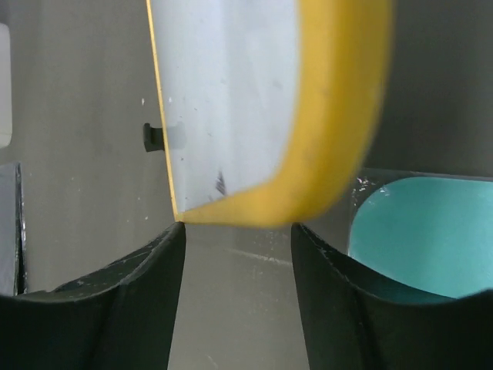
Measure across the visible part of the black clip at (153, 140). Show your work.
True size ≈ 1.8 cm
Endpoints: (152, 126), (154, 150)
Size in the image = sqrt((154 - 152)^2 + (150 - 126)^2) = 24 px
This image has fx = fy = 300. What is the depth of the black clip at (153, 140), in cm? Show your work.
Depth = focal length * true size / size in the image = 300 * 1.8 / 24 = 22.5 cm
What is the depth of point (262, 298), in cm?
20.4
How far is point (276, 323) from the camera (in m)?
0.198
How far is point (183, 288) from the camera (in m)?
0.249
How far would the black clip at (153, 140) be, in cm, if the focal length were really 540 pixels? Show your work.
Depth = focal length * true size / size in the image = 540 * 1.8 / 24 = 40.5 cm
